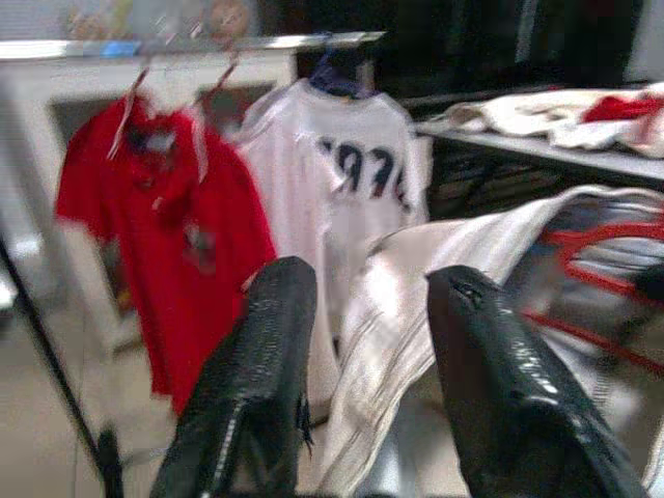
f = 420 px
The photo places pixel 314,77 at a depth of 82 centimetres.
The estimated distance from pixel 203,178 to pixel 461,319 is 66 centimetres.
Pixel 101,480 sits 87 centimetres from the camera.
The real-world distance between pixel 231,147 and pixel 493,335 is approximately 64 centimetres.
From the lens, pixel 231,147 is about 66 centimetres away.
The nearer to the camera, of pixel 461,319 and pixel 241,217, is pixel 461,319.
Pixel 493,335 sits 7 centimetres from the camera.
